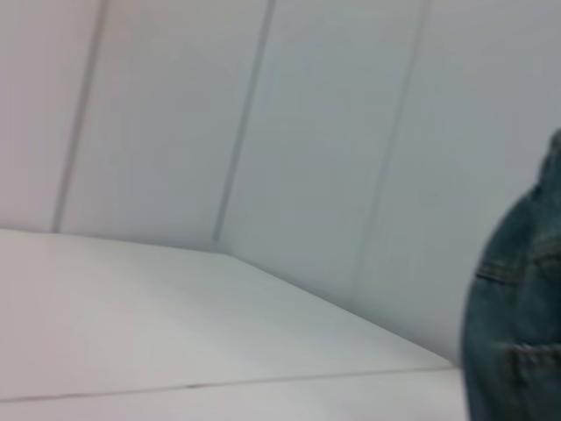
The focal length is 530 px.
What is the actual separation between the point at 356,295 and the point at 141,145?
0.505 metres

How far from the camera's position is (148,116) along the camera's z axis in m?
1.045

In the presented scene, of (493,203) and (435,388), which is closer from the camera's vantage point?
(435,388)

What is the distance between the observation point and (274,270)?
1.126m

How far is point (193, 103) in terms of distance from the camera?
1.106 m

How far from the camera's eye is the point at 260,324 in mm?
719

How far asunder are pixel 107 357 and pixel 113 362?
1.1cm

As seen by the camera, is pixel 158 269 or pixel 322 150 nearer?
pixel 158 269

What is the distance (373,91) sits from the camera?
1013 millimetres

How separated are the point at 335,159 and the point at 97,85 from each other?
1.518 feet

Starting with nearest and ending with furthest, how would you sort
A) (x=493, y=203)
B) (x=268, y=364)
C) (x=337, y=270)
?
(x=268, y=364)
(x=493, y=203)
(x=337, y=270)

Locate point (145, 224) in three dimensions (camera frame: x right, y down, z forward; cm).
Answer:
(-26.7, 2.2, 109.9)

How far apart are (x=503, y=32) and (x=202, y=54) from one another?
1.849 ft

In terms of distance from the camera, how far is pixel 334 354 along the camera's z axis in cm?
67.2

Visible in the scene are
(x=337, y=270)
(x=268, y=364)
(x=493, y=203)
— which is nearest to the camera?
(x=268, y=364)

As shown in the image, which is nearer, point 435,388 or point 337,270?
point 435,388

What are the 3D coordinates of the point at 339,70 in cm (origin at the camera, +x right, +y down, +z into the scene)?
(13.0, -28.6, 107.2)

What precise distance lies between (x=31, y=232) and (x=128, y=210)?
7.55 inches

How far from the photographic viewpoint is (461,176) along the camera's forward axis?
2.862 feet

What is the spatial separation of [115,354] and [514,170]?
2.080 feet

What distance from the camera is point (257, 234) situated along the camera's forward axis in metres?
1.175

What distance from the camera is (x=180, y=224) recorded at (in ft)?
3.819

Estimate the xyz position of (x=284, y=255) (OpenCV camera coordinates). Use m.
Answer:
(0.020, 0.089, 1.117)
